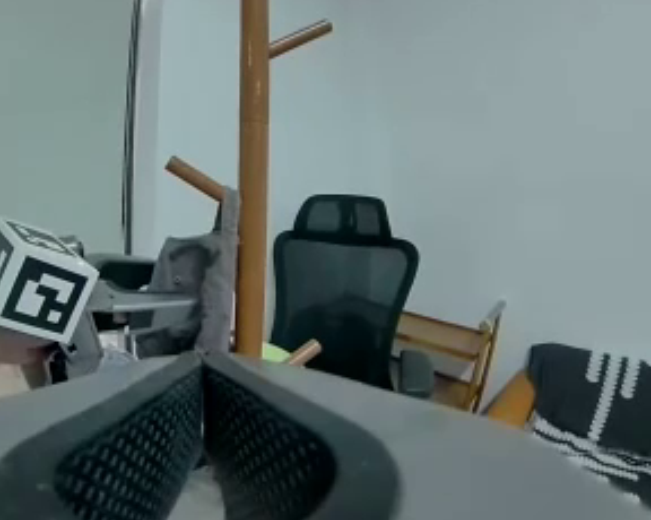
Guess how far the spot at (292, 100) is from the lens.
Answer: Approx. 1.5 m
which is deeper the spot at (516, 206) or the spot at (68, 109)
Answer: The spot at (516, 206)
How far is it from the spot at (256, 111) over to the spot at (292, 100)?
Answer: Approx. 1.3 m
